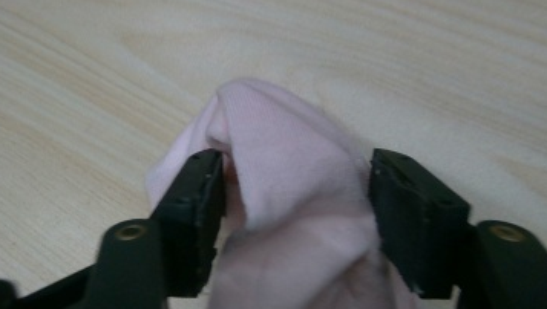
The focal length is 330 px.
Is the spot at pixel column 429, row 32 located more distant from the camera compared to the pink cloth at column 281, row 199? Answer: yes
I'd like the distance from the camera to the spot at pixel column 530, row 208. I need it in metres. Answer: about 0.112 metres
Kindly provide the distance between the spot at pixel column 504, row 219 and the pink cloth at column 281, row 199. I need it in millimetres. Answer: about 81 millimetres
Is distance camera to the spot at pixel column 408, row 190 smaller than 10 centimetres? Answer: yes
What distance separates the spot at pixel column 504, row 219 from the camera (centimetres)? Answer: about 11.2 centimetres
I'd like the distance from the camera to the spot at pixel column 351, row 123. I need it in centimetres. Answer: about 12.6 centimetres
